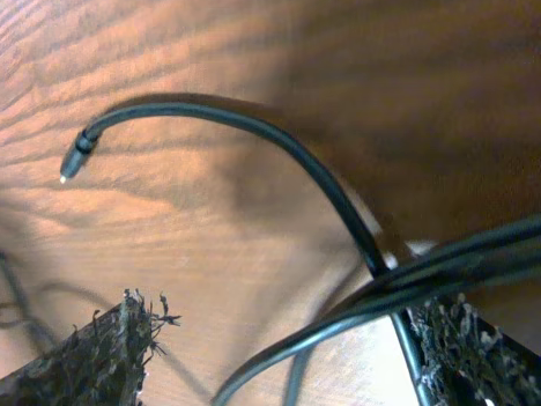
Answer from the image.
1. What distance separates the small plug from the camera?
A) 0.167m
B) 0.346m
A
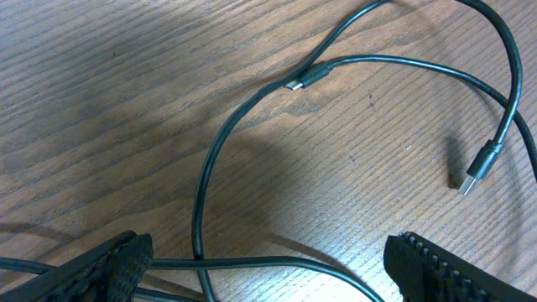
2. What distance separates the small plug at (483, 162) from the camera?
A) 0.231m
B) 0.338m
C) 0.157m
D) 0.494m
C
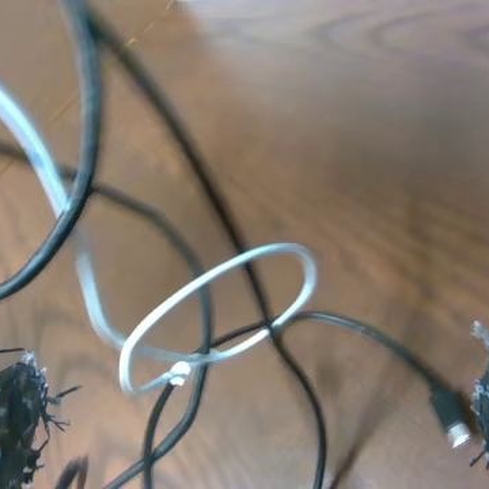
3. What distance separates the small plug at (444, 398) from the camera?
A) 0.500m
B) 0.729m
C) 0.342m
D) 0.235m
D
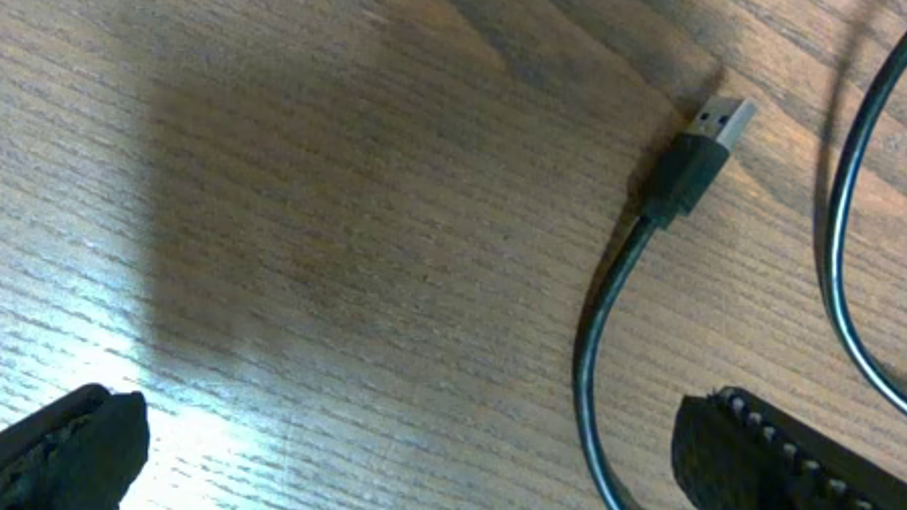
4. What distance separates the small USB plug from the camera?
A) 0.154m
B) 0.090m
A
